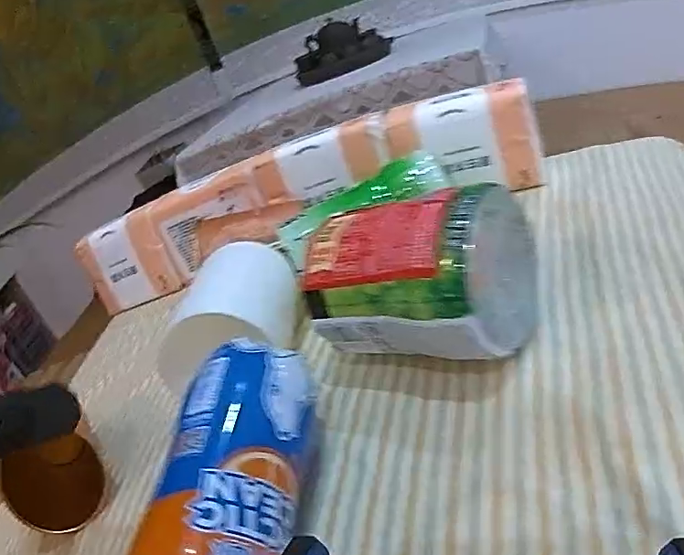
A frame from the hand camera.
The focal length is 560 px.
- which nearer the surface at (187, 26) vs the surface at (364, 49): The surface at (364, 49).
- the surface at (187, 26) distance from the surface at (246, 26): 21cm.
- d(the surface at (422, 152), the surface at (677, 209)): 19cm.
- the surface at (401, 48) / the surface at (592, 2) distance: 65cm.
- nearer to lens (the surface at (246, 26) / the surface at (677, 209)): The surface at (677, 209).
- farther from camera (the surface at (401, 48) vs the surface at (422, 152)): The surface at (401, 48).
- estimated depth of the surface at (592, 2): 147cm.
